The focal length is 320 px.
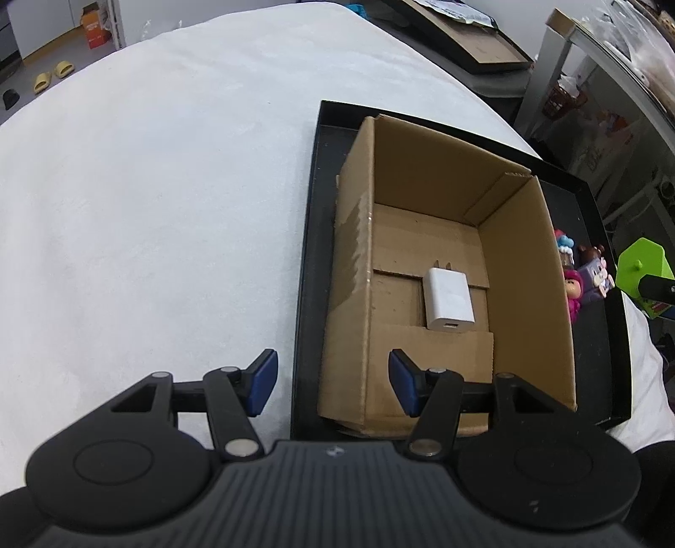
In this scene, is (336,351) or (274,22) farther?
(274,22)

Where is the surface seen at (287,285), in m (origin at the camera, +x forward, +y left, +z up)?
(0.244, 0.036, -0.003)

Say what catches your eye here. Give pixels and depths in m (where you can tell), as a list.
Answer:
- white charger (449, 300): 0.229 m
- open cardboard box (527, 270): 0.216 m
- black tray (312, 236)

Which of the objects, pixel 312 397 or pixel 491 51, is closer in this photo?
pixel 312 397

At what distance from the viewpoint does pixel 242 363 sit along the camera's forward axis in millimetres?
215

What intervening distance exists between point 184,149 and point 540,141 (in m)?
0.952

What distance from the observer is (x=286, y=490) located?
47 millimetres

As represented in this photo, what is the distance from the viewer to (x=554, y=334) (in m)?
0.177

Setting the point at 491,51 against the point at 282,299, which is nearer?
the point at 282,299

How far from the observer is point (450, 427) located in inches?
2.61

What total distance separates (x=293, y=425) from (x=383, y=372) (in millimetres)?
76

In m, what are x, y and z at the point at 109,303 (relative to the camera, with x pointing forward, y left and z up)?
(0.210, 0.185, -0.018)

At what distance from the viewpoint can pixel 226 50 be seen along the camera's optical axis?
0.374 m

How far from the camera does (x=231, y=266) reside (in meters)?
0.242

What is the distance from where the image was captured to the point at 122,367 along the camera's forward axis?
194 mm

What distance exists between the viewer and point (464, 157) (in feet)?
0.705

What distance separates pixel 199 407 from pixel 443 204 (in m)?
0.253

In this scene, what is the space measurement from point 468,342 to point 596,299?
0.658ft
